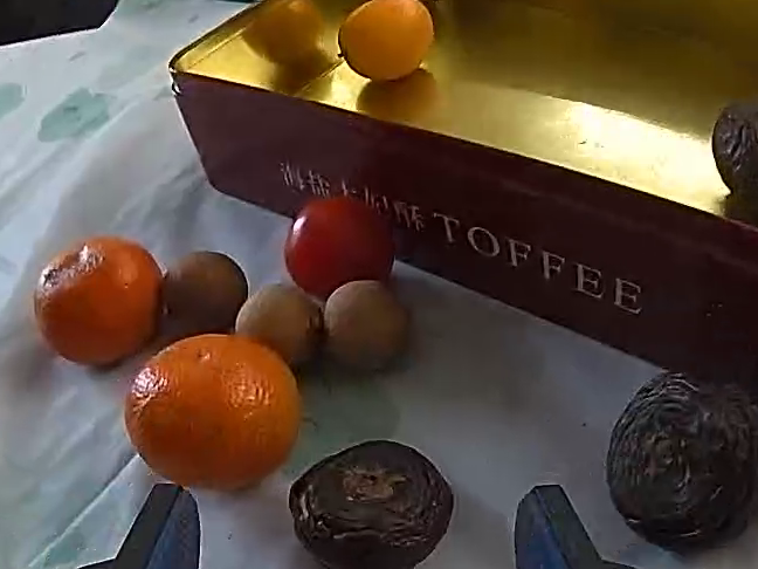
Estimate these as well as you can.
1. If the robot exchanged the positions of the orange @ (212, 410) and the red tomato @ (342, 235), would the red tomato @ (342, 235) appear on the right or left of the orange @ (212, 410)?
left
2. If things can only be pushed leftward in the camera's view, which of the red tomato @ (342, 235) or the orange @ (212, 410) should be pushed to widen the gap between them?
the orange
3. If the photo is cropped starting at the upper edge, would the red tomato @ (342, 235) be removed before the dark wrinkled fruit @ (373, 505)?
yes
